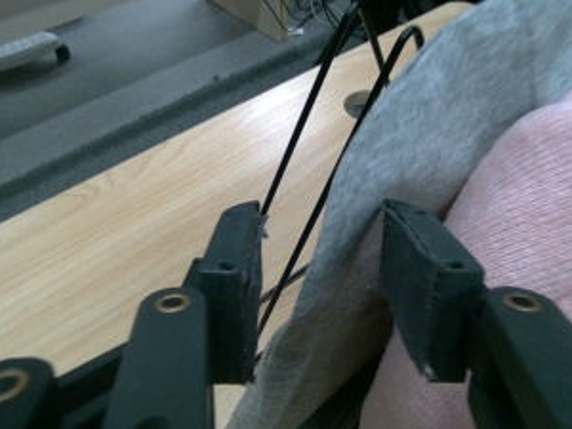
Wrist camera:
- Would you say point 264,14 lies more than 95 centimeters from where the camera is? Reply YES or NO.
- YES.
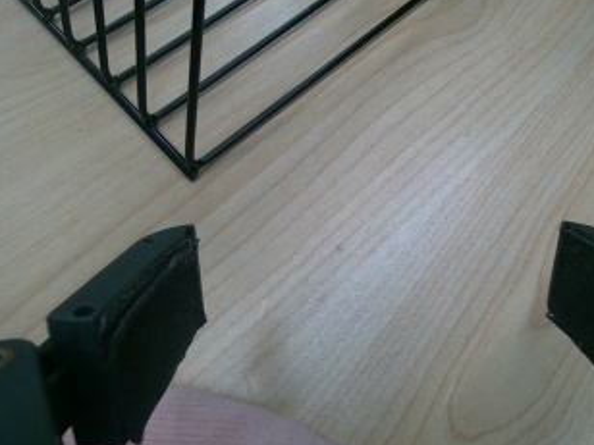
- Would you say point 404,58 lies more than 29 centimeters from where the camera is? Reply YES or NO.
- NO.
